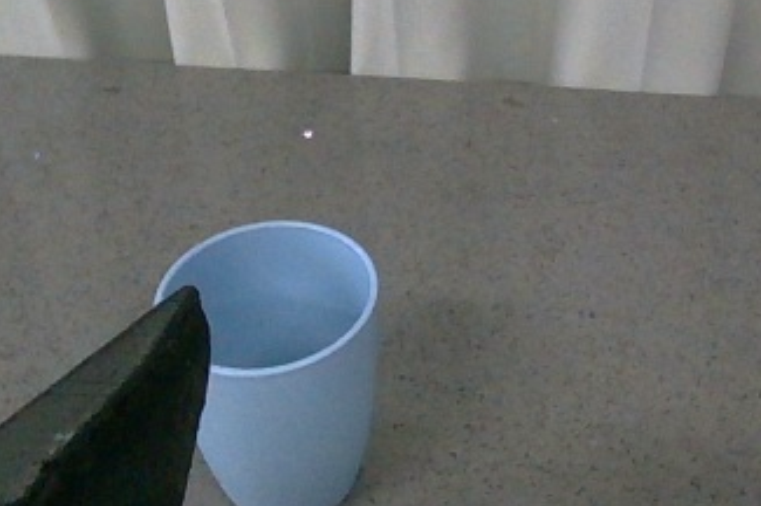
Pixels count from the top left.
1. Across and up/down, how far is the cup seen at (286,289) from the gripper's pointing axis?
left 9.7cm, then down 18.0cm
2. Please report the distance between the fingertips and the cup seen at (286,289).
30.1cm
